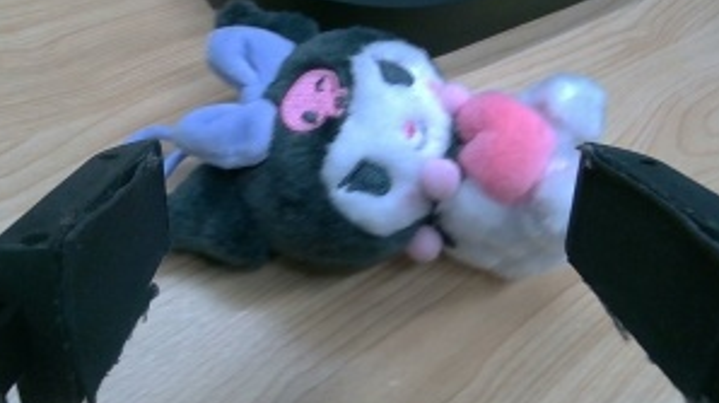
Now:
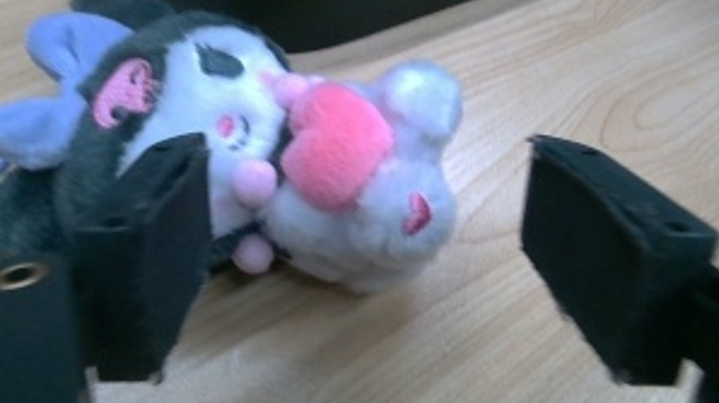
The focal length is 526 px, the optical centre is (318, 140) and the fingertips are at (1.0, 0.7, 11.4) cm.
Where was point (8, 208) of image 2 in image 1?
[200, 204]
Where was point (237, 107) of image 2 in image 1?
[416, 112]
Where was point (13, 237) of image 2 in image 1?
[205, 230]
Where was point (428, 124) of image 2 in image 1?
[583, 128]
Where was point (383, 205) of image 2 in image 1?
[559, 198]
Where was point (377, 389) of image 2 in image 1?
[533, 364]
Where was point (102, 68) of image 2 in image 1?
[282, 78]
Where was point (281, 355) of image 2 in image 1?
[441, 336]
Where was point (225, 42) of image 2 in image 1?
[397, 55]
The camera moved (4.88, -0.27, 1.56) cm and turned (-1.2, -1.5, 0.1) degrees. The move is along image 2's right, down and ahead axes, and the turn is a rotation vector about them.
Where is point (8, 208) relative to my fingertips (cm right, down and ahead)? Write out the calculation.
Match in image 1: (200, 204)
Lens distortion: small
With the camera's turn undone = (200, 204) rotated by (1.2, 1.5, -0.1) degrees = (215, 193)
Disparity in x = 215 − 8 = 207 px
Pixels from centre = 215 − 318 = -103 px
Depth = (focal length × move right − pixels from centre × move ahead) ÷ disparity = (526 × 4.88 − (-103) × 1.56) ÷ 207 = (2566.88 − (-160.68)) ÷ 207 = 2727.56 ÷ 207 = 13.2 cm
Right of the camera = (x − centre x) × depth ÷ focal length = (8 − 318) × 13.2 ÷ 526 = -7.8 cm
Down from the camera = (y − centre y) × depth ÷ focal length = (208 − 140) × 13.2 ÷ 526 = 1.7 cm
Offset = (right, down, depth) − fingertips = (-7.8, 1.7, 13.2) − (1.0, 0.7, 11.4) = (-8.8, 1.0, 1.8) cm
Between the fingers? no
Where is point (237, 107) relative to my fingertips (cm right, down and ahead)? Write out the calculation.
Match in image 1: (416, 112)
Lens distortion: small
With the camera's turn undone = (416, 112) rotated by (1.2, 1.5, -0.1) degrees = (430, 101)
Disparity in x = 430 − 237 = 193 px
Pixels from centre = 430 − 318 = 112 px
Depth = (focal length × move right − pixels from centre × move ahead) ÷ disparity = (526 × 4.88 − 112 × 1.56) ÷ 193 = (2566.88 − 174.72) ÷ 193 = 2392.16 ÷ 193 = 12.4 cm
Right of the camera = (x − centre x) × depth ÷ focal length = (237 − 318) × 12.4 ÷ 526 = -1.9 cm
Down from the camera = (y − centre y) × depth ÷ focal length = (107 − 140) × 12.4 ÷ 526 = -0.8 cm
Offset = (right, down, depth) − fingertips = (-1.9, -0.8, 12.4) − (1.0, 0.7, 11.4) = (-2.9, -1.5, 1.0) cm
Between the fingers? maybe
